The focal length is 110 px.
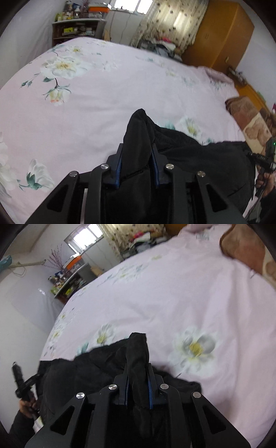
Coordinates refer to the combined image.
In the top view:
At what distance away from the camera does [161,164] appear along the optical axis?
84mm

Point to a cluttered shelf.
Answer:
(76, 29)

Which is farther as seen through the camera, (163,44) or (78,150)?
(163,44)

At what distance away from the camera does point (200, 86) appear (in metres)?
0.693

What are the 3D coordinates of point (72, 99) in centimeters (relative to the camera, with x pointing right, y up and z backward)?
(-16.7, 5.0, -24.1)

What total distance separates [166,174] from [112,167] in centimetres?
4.5

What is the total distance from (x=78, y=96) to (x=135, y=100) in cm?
17.0

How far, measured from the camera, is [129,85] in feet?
1.215

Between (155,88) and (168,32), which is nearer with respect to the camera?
(155,88)

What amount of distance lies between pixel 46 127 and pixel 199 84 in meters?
0.974

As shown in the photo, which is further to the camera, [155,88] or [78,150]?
[155,88]

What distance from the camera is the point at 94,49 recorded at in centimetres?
51.1

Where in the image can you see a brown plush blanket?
(248, 119)

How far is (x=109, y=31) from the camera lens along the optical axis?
1.242 m

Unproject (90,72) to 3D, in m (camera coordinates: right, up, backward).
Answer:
(-0.169, 0.172, -0.341)

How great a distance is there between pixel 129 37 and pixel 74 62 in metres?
1.504

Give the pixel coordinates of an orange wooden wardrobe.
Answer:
(222, 34)

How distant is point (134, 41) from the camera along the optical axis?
1.327 m

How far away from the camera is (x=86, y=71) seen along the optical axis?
1.105ft

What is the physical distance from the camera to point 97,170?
0.071 meters

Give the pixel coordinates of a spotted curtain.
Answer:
(172, 22)

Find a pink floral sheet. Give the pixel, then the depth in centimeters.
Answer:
(107, 110), 26.7 centimeters
